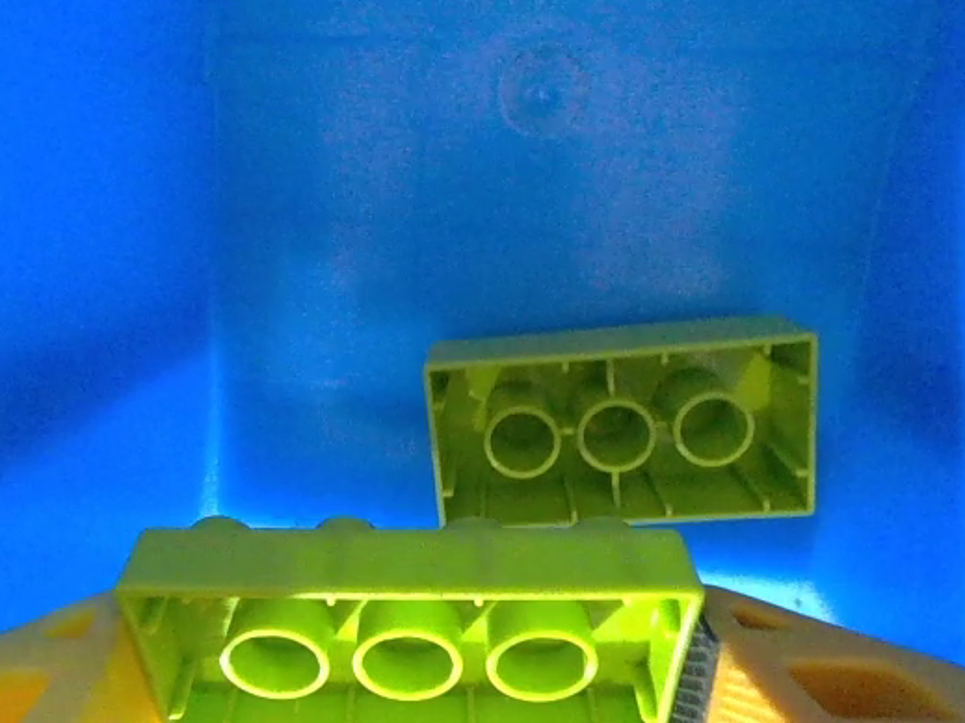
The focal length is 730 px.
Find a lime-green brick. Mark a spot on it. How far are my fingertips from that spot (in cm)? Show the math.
Where the fingertips would meet: at (416, 633), depth ≈ 9.3 cm
Lime-green brick: at (473, 638), depth ≈ 8.8 cm
Ahead = object depth - fingertip depth = 8.8 - 9.3 = -0.5 cm
Right of the fingertips ≈ 0.7 cm
Down from the fingertips ≈ -0.1 cm
Distance = √(ahead² + right² + down²) = √((-0.5)² + 0.7² + (-0.1)²) = 0.9 cm
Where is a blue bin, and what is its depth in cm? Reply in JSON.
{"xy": [171, 173], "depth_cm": 12.8}
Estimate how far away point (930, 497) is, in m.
0.11
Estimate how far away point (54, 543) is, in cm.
10.3
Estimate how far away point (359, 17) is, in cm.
13.3
